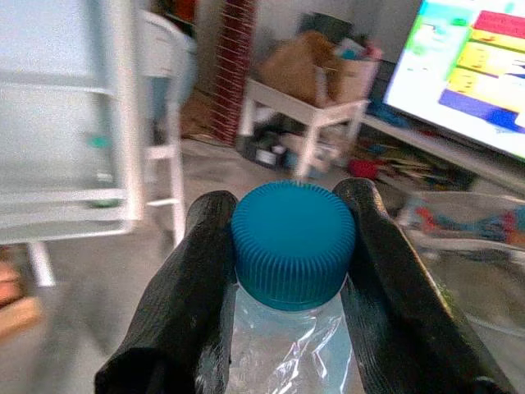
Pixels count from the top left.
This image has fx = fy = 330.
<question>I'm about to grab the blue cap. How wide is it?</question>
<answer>Somewhere near 2.7 cm.</answer>
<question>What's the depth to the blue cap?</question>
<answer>The blue cap sits about 7.8 cm away.</answer>
